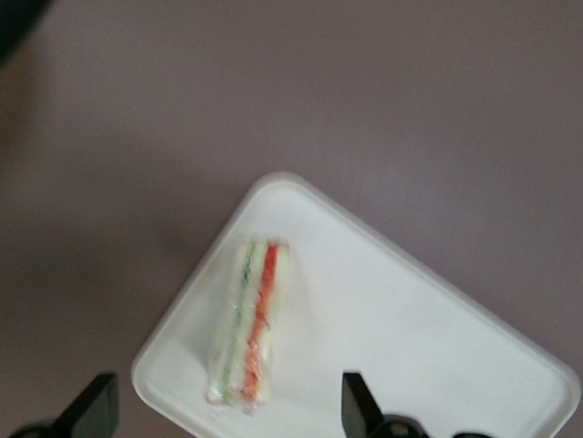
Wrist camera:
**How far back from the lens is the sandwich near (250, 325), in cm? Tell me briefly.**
It's roughly 32.9 centimetres from the lens.

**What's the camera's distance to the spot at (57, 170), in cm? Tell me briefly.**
I'd say 36.0 centimetres.

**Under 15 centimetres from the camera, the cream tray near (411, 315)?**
no

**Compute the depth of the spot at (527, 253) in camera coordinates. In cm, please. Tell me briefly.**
36.7 centimetres or so.

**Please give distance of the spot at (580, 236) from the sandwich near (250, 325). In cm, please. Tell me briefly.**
Roughly 31.5 centimetres.

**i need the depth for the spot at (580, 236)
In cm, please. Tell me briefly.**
Its depth is about 36.5 centimetres.

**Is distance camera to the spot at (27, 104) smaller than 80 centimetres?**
yes

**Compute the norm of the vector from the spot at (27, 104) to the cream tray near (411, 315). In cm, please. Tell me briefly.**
It's about 41.1 centimetres.

